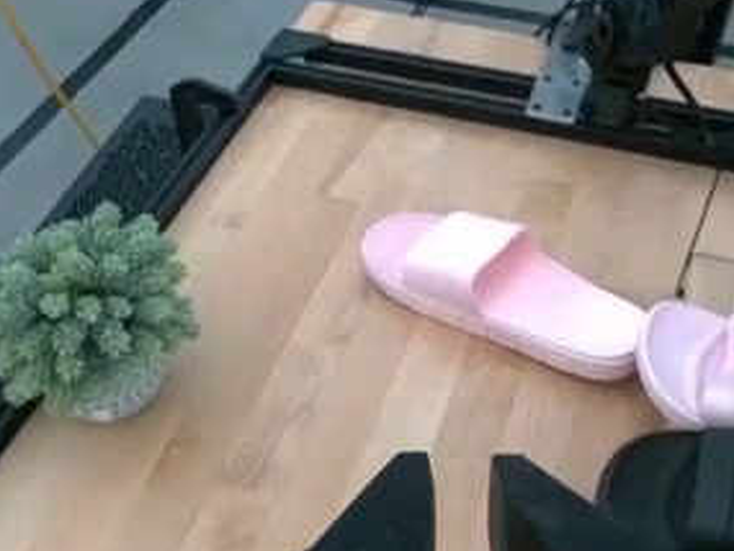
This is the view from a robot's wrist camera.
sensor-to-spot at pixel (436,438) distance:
61.4 cm
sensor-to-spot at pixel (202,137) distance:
85.2 cm
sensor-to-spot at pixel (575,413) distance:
62.7 cm
